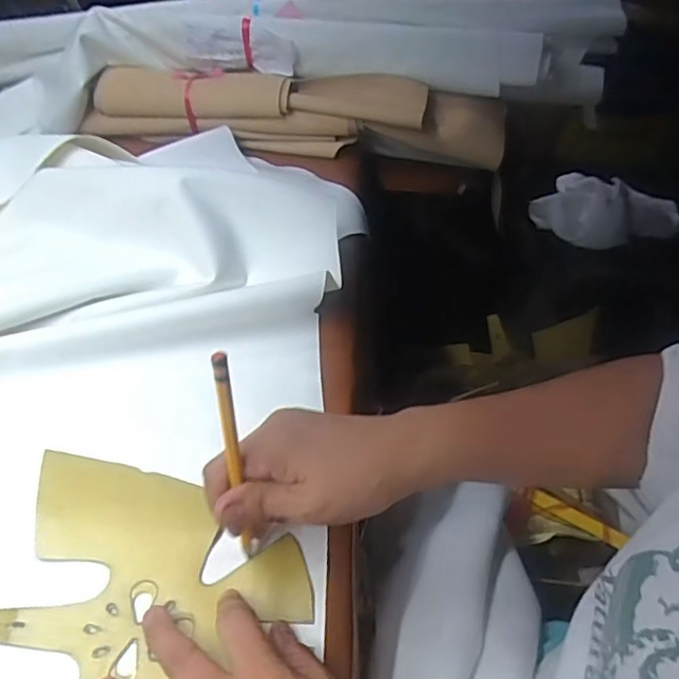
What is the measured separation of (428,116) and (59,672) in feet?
2.145

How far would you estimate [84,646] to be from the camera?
0.341 m

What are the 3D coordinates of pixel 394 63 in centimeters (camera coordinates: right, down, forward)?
(6.7, -33.2, 71.6)

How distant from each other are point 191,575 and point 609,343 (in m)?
0.601

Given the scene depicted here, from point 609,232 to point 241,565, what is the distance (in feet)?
2.780

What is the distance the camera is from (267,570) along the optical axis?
0.375 m

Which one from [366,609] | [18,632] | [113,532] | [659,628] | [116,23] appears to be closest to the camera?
[659,628]

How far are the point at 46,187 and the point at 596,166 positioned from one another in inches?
31.18

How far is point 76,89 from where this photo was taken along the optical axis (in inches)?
27.81

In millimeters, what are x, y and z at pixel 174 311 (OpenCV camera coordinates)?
(-136, -23, 488)

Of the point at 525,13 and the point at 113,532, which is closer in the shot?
the point at 113,532

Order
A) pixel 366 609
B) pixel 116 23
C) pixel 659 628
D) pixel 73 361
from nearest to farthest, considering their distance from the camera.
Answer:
pixel 659 628
pixel 366 609
pixel 73 361
pixel 116 23

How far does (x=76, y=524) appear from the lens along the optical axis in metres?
0.389

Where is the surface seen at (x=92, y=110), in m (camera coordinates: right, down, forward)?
(-0.310, -0.287, 0.744)

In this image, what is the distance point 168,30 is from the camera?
71.1 cm

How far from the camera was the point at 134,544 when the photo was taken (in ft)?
1.255

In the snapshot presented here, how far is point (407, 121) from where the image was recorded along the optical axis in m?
0.710

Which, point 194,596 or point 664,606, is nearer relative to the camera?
point 664,606

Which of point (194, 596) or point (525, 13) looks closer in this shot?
point (194, 596)

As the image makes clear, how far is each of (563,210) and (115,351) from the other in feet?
2.467

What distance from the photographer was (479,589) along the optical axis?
0.477 meters

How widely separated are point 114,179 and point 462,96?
418 millimetres

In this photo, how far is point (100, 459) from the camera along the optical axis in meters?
0.439
